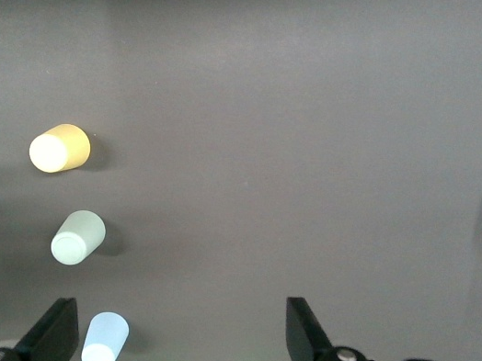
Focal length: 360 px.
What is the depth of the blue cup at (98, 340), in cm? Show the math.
Actual span: about 6.7 cm
Endpoints: (85, 336), (121, 348)
Apparent span = sqrt((121 - 85)^2 + (348 - 336)^2) = 38 px
Depth = focal length * actual span / apparent span = 360 * 6.7 / 38 = 63.5 cm
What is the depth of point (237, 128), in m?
0.601
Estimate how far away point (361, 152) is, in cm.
61.4
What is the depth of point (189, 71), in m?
0.578
